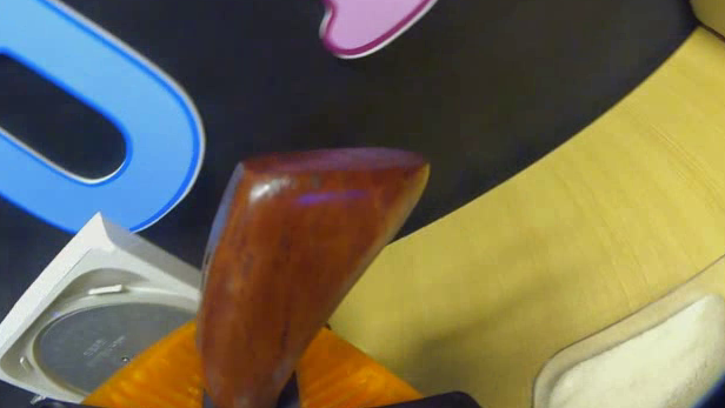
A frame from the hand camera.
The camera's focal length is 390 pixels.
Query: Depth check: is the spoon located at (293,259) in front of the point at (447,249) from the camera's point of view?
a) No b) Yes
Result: b
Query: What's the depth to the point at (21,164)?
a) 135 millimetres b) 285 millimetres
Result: b
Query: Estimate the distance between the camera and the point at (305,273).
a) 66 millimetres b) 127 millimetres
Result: a
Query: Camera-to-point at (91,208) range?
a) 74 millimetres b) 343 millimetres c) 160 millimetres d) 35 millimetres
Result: b
